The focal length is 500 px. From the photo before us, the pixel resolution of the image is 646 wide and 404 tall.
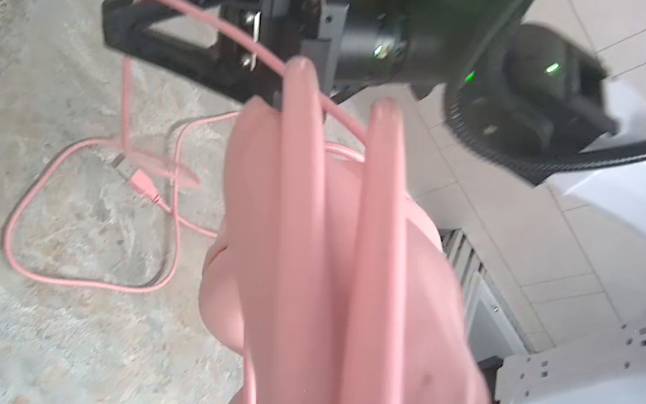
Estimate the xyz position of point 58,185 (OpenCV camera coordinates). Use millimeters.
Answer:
(-223, -14, 412)

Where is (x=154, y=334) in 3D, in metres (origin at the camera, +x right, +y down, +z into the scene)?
(-0.148, 0.106, 0.444)

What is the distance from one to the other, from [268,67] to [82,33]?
0.30m

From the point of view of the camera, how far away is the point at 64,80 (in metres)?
0.43

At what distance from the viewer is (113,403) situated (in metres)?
0.41

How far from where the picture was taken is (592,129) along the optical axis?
277mm

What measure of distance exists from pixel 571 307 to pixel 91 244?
2.531 feet

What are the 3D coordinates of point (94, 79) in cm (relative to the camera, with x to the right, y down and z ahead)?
(-21.6, -10.8, 45.4)

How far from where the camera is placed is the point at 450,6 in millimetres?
256

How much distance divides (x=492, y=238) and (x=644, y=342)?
0.45 meters

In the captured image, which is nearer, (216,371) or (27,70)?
(27,70)

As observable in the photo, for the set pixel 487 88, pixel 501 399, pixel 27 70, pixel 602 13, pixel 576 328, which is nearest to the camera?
pixel 487 88

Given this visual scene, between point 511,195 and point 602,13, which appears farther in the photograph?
point 511,195

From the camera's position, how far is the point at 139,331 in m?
0.43

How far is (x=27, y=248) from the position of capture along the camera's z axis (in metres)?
0.39

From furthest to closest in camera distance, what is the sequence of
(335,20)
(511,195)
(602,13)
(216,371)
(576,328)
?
(576,328) → (511,195) → (602,13) → (216,371) → (335,20)

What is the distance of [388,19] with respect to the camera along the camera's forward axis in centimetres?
26.0

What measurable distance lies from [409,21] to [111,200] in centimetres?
30.7

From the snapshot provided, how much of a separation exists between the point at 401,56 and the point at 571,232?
0.64 meters

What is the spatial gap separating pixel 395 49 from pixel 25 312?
32.1 centimetres

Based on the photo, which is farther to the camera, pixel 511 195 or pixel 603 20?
pixel 511 195

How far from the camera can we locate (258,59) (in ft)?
0.82

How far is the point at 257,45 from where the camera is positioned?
0.781 feet
